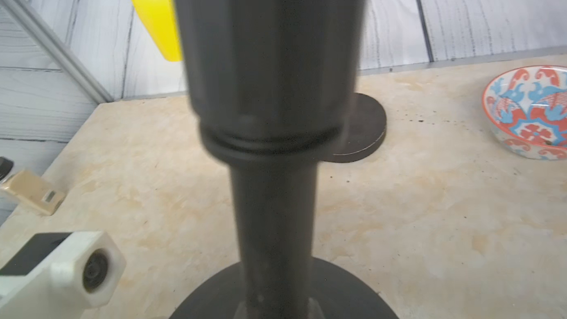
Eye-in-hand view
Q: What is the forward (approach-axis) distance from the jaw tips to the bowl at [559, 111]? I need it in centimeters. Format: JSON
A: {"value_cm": 23.8}
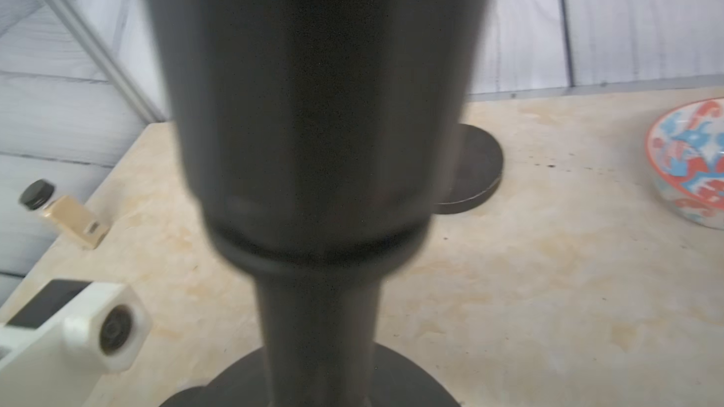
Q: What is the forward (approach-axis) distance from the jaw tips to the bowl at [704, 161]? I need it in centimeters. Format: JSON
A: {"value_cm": 21.7}
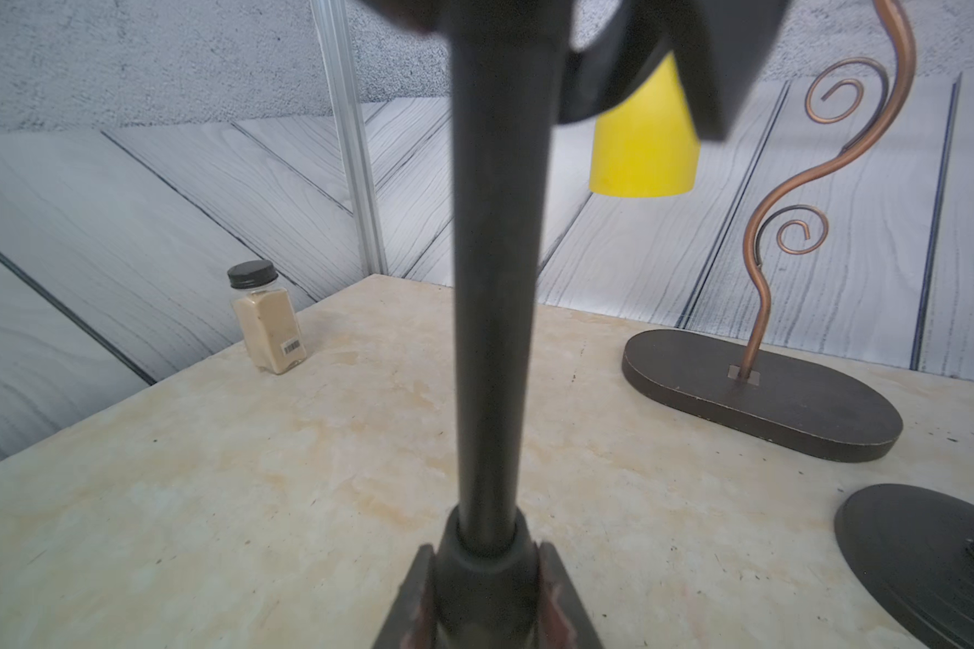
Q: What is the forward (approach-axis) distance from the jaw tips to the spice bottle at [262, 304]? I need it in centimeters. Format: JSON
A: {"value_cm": 27.7}
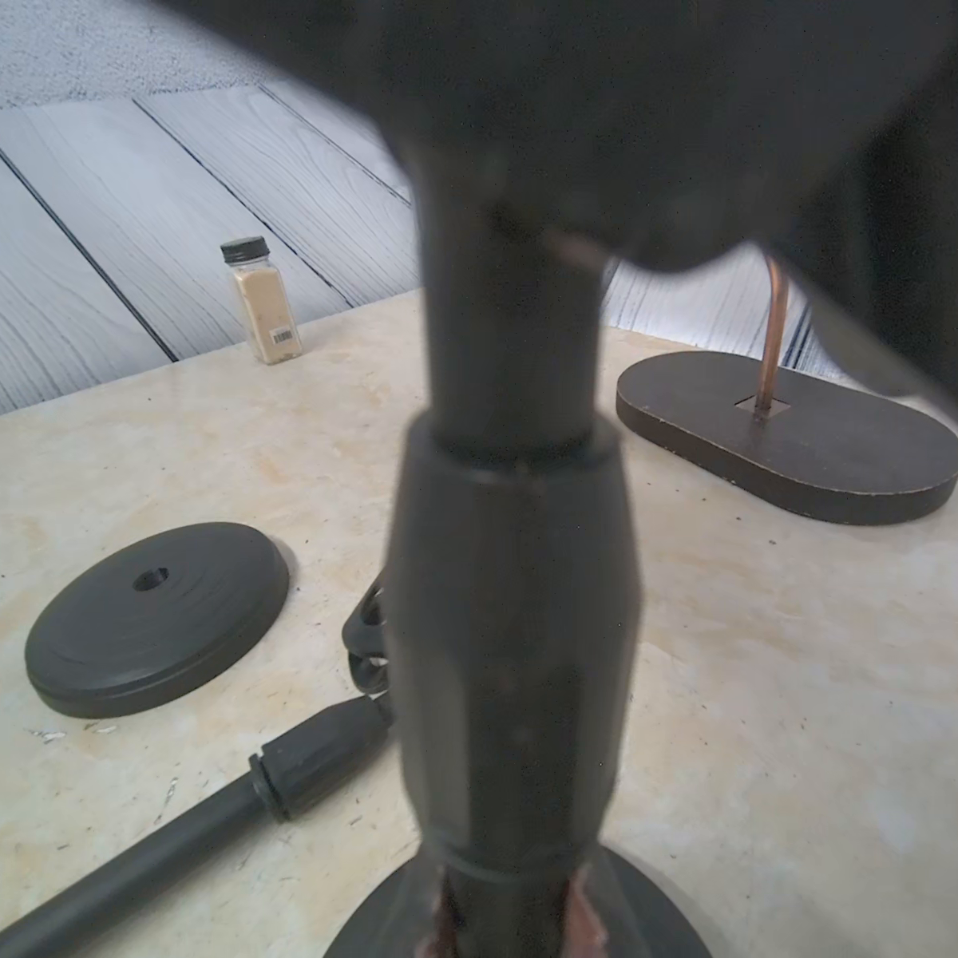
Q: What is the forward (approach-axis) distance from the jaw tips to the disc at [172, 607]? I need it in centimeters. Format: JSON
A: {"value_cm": 13.8}
